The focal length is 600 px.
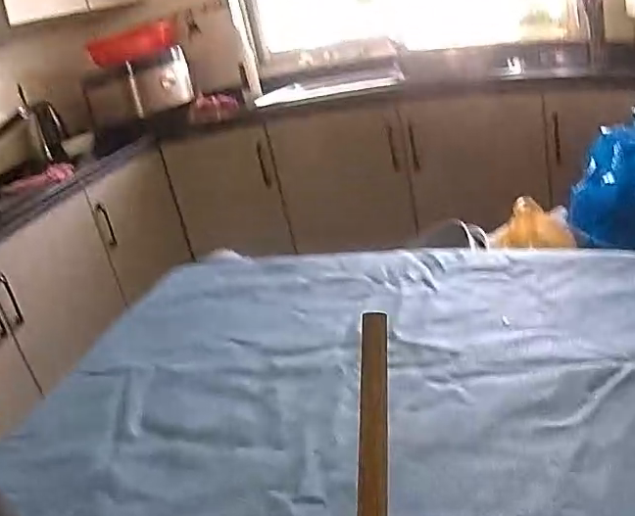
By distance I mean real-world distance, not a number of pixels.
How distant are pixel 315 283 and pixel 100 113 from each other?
139.2cm

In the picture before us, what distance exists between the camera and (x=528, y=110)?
1.392 meters

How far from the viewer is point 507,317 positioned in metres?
0.491

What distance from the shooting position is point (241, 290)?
651 millimetres

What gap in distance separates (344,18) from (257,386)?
1882 mm

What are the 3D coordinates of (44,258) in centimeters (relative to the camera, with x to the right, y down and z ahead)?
(-63.1, -2.6, 130.4)

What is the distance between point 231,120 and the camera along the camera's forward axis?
1657 mm

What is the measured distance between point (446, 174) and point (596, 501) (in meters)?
1.301

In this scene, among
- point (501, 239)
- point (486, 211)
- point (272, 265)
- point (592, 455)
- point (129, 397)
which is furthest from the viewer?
point (486, 211)

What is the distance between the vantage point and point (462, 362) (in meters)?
0.442

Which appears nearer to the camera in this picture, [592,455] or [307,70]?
[592,455]

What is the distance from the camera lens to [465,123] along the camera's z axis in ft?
4.798

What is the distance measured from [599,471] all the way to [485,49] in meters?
1.485

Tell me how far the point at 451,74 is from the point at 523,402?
51.25 inches

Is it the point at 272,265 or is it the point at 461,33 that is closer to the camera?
the point at 272,265

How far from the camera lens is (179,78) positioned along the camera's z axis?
1.746 m

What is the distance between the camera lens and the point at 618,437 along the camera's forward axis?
332mm

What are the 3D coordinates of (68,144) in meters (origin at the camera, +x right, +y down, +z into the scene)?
(-0.799, -0.404, 1.823)

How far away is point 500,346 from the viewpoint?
0.453 metres

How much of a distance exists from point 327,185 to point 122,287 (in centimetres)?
61.3

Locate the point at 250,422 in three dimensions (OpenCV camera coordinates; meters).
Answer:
(-0.050, 0.119, 0.428)

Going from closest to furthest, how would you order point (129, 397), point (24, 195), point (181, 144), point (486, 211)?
1. point (129, 397)
2. point (24, 195)
3. point (486, 211)
4. point (181, 144)
